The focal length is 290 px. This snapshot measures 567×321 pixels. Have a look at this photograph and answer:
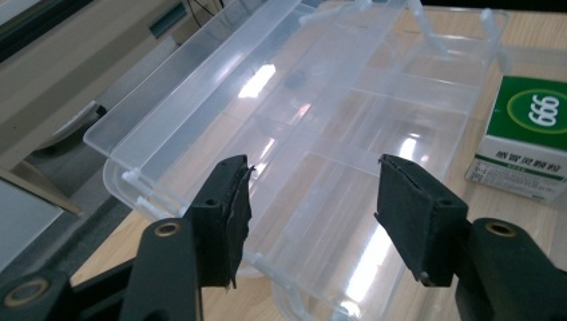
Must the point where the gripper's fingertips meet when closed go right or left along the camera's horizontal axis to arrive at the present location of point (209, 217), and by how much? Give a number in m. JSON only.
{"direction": "left", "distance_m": 0.029}

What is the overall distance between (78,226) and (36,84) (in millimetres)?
583

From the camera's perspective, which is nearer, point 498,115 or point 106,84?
point 498,115

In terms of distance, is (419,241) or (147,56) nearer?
(419,241)

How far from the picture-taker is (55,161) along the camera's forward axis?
4.990ft

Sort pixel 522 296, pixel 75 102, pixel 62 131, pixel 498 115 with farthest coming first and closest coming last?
pixel 62 131 > pixel 75 102 > pixel 498 115 > pixel 522 296

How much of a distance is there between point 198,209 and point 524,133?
292mm

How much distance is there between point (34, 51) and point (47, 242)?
0.74m

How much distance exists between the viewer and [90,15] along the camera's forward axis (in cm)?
106.6

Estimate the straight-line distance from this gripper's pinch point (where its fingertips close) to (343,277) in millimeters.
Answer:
220

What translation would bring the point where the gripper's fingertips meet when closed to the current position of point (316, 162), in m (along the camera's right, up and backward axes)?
(0.034, 0.002, -0.273)

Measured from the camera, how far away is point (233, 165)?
0.309 feet

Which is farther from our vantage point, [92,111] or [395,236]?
[92,111]

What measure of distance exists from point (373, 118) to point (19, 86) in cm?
118.8

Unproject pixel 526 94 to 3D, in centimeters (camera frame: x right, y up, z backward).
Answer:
(22.8, 6.1, -26.9)

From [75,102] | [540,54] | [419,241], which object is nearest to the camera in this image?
[419,241]

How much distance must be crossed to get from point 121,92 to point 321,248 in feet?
5.84

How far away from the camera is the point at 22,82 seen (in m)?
0.98

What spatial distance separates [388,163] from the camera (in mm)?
95

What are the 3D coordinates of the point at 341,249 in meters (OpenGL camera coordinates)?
(0.063, -0.097, -0.312)

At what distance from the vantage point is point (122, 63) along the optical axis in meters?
1.21

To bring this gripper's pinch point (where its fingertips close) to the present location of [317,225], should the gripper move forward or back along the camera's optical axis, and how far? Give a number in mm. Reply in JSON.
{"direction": "forward", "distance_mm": 222}

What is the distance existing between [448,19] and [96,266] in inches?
25.99

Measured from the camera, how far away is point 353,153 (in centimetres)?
38.0

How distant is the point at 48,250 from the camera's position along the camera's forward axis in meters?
1.17

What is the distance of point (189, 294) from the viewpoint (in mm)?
49

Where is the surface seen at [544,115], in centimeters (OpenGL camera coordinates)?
(23.0, 3.8, -25.2)
